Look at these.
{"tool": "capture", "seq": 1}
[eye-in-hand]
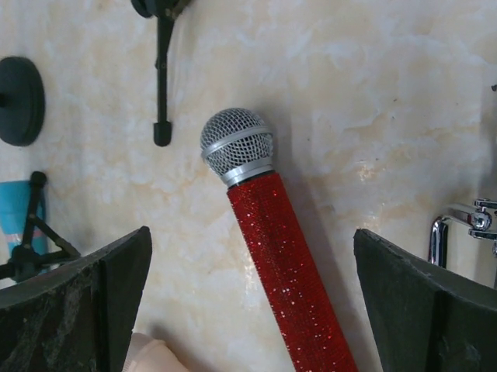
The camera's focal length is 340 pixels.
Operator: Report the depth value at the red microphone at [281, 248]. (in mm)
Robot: The red microphone at [281, 248] sits about 216 mm away.
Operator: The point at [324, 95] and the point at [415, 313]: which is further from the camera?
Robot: Farther: the point at [324, 95]
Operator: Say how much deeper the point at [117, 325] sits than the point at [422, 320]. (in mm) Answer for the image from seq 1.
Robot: That's about 29 mm.
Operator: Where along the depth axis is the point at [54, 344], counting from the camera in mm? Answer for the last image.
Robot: 80 mm.
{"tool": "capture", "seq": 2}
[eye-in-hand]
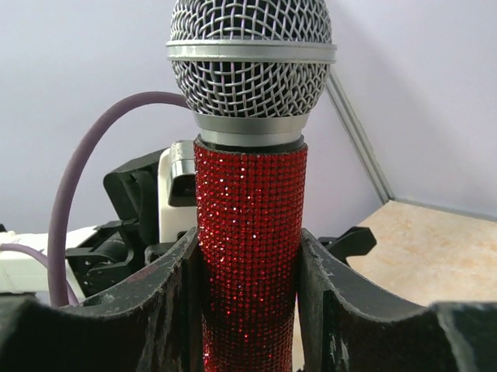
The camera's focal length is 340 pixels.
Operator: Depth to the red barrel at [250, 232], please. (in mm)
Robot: I'd say 108 mm.
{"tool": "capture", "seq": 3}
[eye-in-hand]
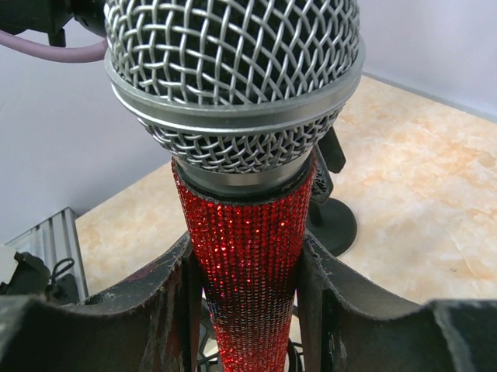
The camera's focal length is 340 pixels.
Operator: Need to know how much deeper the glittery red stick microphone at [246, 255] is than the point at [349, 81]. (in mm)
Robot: Around 30 mm, I think.
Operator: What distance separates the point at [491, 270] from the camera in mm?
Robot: Estimated at 380 mm.
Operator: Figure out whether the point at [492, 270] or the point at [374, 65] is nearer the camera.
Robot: It looks like the point at [492, 270] is nearer.
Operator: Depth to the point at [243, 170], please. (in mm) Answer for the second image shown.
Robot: Close to 101 mm.
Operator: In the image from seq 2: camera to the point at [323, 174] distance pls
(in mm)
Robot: About 900 mm from the camera.
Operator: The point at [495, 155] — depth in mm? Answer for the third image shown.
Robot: The point at [495, 155] sits about 490 mm away.
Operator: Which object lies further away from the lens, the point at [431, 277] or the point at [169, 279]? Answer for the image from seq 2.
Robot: The point at [431, 277], by depth.
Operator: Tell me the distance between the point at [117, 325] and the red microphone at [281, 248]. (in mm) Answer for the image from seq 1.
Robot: 122 mm
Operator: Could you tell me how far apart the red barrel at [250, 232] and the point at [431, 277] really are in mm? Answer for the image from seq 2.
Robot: Estimated: 600 mm.
